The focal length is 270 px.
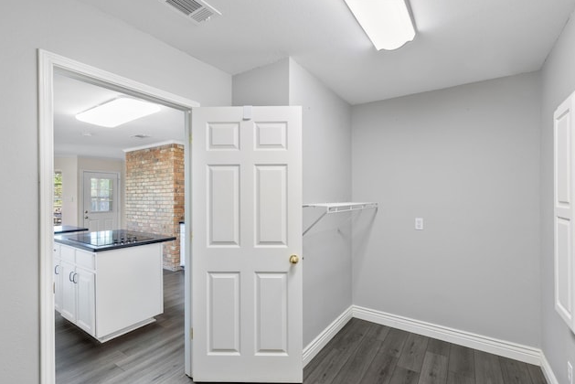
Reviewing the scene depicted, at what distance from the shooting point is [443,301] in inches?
103

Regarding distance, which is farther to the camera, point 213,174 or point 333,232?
point 333,232

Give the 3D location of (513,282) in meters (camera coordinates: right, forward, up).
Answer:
(1.96, 2.33, -0.79)

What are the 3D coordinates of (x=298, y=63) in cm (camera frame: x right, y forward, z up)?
(9, 219, 104)

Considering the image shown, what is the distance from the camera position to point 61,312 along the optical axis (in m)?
3.04

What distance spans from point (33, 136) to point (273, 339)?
1.88 m

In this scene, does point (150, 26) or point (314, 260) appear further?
point (314, 260)

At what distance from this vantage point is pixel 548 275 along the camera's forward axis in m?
2.00

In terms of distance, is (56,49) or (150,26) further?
(150,26)

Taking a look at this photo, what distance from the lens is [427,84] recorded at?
255 cm

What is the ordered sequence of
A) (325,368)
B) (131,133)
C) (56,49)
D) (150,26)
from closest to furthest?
(56,49) → (150,26) → (325,368) → (131,133)

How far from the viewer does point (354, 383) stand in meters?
2.00

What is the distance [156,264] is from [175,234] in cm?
218

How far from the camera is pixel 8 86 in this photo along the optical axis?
1222 millimetres

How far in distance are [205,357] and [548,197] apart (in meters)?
2.82

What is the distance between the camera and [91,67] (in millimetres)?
1496

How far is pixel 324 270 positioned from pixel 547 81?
7.64 feet

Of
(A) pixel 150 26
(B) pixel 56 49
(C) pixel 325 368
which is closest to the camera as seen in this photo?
(B) pixel 56 49

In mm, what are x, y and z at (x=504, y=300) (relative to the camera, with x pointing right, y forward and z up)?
(1906, 2359, -953)

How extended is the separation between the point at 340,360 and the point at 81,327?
8.42ft

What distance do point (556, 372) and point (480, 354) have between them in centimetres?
56

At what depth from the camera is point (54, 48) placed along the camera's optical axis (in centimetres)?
136

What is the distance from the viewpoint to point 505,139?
7.72 feet
